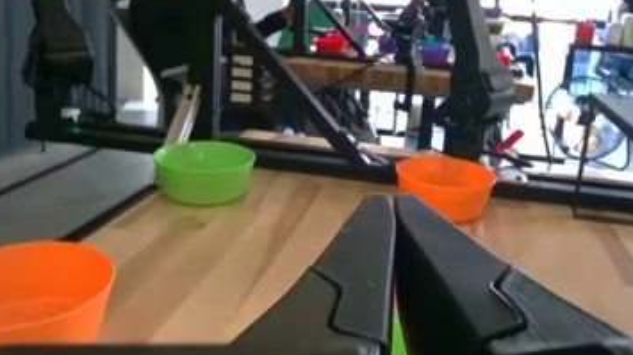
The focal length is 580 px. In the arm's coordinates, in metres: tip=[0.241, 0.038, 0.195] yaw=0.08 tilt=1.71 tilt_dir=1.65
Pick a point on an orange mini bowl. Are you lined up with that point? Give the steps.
Orange mini bowl: pixel (22, 293)
Spot straight below the gripper: below the image
Error right in the image: about -0.248 m
Error up in the image: about 0.288 m
Image right, in the arm's axes = (cos(yaw), sin(yaw)) = (cos(0.08), sin(0.08)) = (0.997, 0.080)
Image up, in the arm's axes = (-sin(yaw), cos(yaw)) = (-0.080, 0.997)
Move = error right * image right + error up * image up = -0.248 * (0.997, 0.080) + 0.288 * (-0.080, 0.997) = (-0.270, 0.267) m
Goal = tip + move = (0.241, 0.038) + (-0.270, 0.267) = (-0.029, 0.305) m
Length of the move = sqrt((-0.270)^2 + 0.267^2) = 0.380 m
Lined up (within 0.02 m)? 0.380 >= 0.02, so no
